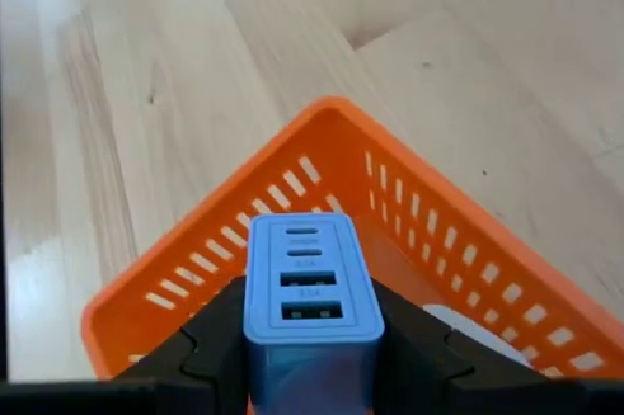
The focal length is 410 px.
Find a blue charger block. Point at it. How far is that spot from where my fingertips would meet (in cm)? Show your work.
Where the fingertips would meet: pixel (309, 296), depth ≈ 10.9 cm
Blue charger block: pixel (312, 319), depth ≈ 8.3 cm
Forward = object depth − fingertip depth = 8.3 − 10.9 = -2.6 cm
Right of the fingertips ≈ -0.2 cm
Down from the fingertips ≈ 0.0 cm
Total distance = √(forward² + right² + down²) = √((-2.6)² + (-0.2)² + 0.0²) = 2.6 cm
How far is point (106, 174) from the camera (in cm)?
23.9
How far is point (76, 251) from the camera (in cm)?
22.7
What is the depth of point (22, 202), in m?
0.261
